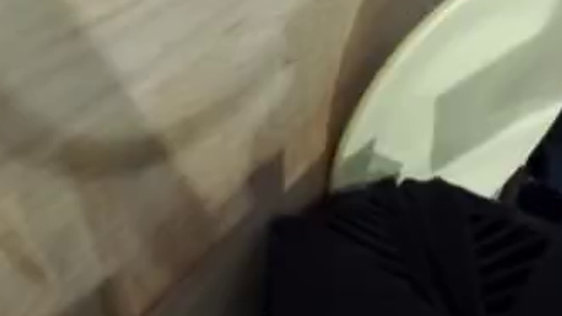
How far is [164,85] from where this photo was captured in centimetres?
10.5

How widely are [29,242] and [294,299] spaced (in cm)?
6.6

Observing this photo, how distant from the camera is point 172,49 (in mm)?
105

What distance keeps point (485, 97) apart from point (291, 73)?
3.41 inches

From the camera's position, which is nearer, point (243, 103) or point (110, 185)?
point (110, 185)

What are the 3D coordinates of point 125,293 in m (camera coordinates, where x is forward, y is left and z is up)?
(0.113, 0.029, -0.025)

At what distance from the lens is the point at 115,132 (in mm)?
98

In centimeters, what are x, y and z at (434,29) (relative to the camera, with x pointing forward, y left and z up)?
(18.6, -4.6, 3.9)

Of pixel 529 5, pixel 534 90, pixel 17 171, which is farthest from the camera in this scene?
pixel 534 90

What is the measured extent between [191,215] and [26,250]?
42 mm

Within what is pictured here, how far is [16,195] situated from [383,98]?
0.416 feet

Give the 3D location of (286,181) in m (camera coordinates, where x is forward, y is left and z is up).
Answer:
(0.161, -0.001, -0.006)

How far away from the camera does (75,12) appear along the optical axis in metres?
0.084

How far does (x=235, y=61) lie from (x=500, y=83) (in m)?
0.114

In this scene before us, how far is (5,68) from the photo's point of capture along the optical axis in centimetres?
7.6

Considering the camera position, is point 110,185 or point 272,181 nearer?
point 110,185

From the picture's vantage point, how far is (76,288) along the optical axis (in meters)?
0.101

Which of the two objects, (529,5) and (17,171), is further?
(529,5)

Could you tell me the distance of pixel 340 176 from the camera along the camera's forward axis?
0.631 ft

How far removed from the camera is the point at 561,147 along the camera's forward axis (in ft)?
5.853

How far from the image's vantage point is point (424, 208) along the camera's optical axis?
168 mm

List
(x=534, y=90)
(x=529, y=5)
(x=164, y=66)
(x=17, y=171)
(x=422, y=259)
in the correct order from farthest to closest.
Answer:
(x=534, y=90) > (x=529, y=5) > (x=422, y=259) > (x=164, y=66) > (x=17, y=171)

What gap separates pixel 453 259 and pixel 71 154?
0.099m
